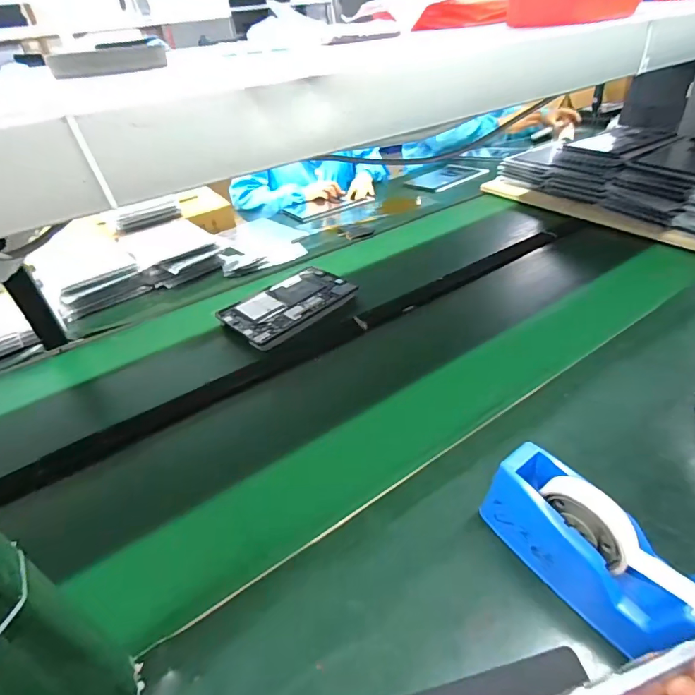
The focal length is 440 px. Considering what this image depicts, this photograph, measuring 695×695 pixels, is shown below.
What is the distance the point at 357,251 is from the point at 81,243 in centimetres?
72.9

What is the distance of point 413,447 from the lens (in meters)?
0.59

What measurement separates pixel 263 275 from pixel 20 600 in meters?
0.83

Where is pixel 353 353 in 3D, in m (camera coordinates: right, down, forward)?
(0.013, 0.008, 0.803)

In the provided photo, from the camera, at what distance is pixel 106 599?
1.581 ft

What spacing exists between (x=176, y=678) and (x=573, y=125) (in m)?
2.07

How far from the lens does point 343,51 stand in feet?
1.83

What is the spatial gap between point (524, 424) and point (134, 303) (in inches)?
34.29

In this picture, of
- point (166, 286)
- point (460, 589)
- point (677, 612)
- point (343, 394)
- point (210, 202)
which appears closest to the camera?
point (677, 612)

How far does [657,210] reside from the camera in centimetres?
99.7

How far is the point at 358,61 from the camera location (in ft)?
1.86

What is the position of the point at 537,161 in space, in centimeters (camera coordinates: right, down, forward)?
(56.7, -55.9, 125.5)

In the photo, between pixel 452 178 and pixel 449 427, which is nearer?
pixel 449 427

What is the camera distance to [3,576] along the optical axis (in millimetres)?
278

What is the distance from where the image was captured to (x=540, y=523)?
0.44 m

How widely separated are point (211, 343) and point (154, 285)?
269 millimetres

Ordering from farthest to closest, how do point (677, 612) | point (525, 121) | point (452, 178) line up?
point (525, 121) → point (452, 178) → point (677, 612)

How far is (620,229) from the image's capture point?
104.7 centimetres

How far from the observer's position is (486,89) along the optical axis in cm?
56.6

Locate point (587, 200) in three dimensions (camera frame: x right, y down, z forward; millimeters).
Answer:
(645, -399, 1133)

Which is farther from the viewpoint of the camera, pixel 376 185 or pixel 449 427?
pixel 376 185

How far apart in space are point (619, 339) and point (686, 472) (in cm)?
25.8

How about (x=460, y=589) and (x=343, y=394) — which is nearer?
(x=460, y=589)
